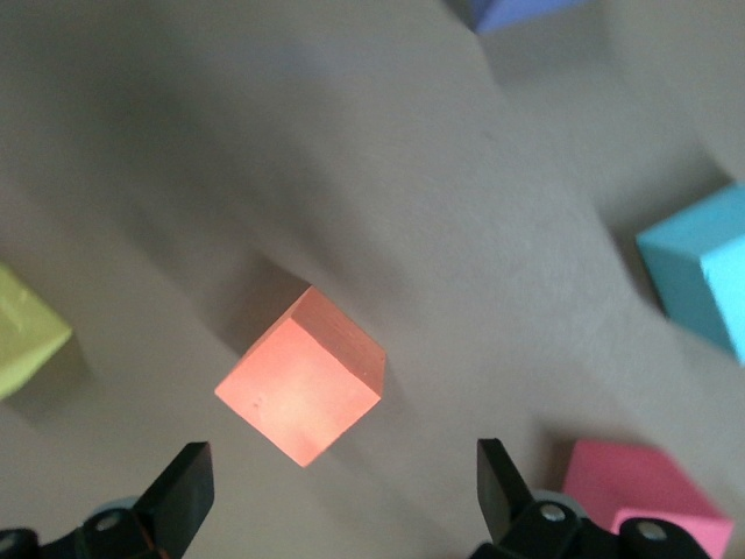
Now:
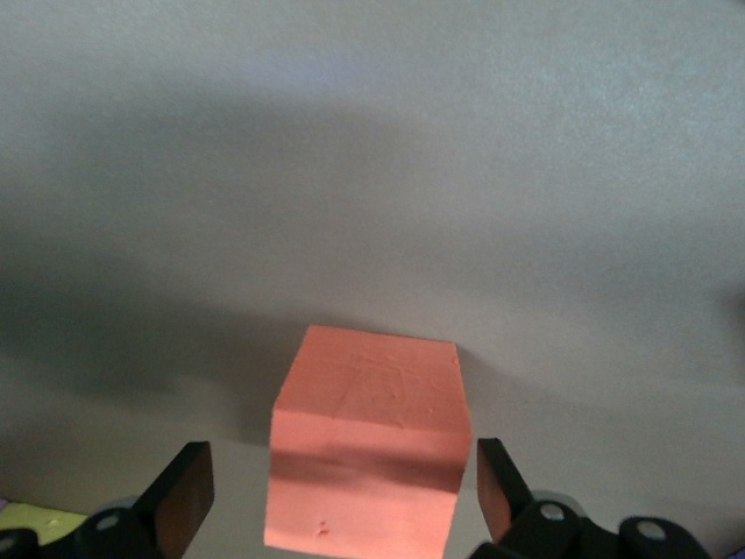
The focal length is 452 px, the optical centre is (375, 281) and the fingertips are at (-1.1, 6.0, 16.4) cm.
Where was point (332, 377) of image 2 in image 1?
[319, 323]
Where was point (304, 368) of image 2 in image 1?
[303, 305]
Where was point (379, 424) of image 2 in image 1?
[340, 363]
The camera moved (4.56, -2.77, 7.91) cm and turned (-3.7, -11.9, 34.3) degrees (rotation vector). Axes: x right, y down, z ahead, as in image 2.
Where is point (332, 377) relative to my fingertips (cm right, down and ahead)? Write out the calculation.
Match in image 1: (319, 323)
Lens distortion: small
Without the rotation = (319, 323) rotated by (3.7, 11.9, -34.3) degrees = (433, 292)
Shift in x = 433 - 332 = 101 px
Pixels from centre = 433 - 375 = 58 px
Depth = (focal length · move right - pixels from centre · move ahead) / shift = (452 · 4.56 - 58 · 7.91) / 101 = (2061.12 - 458.78) / 101 = 1602.34 / 101 = 15.9 cm
Right of the camera = (x - centre x) · depth / focal length = (332 - 375) · 15.9 / 452 = -1.5 cm
Down from the camera = (y - centre y) · depth / focal length = (377 - 281) · 15.9 / 452 = 3.4 cm
Offset = (right, down, depth) - fingertips = (-1.5, 3.4, 15.9) - (-1.1, 6.0, 16.4) = (-0.4, -2.6, -0.5) cm
Is that point where the fingertips would close? no
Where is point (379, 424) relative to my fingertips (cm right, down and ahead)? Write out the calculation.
Match in image 1: (340, 363)
Lens distortion: small
Without the rotation = (340, 363) rotated by (3.7, 11.9, -34.3) degrees = (473, 314)
Shift in y = 314 - 424 = -110 px
Pixels from centre = 314 - 281 = 33 px
Depth = (focal length · move down - pixels from centre · move ahead) / shift = (452 · (-2.77) - 33 · 7.91) / (-110) = (-1252.04 - 261.03) / (-110) = -1513.07 / (-110) = 13.8 cm
Right of the camera = (x - centre x) · depth / focal length = (379 - 375) · 13.8 / 452 = 0.1 cm
Down from the camera = (y - centre y) · depth / focal length = (424 - 281) · 13.8 / 452 = 4.4 cm
Offset = (right, down, depth) - fingertips = (0.1, 4.4, 13.8) - (-1.1, 6.0, 16.4) = (1.2, -1.6, -2.6) cm
Is that point where the fingertips would close? no
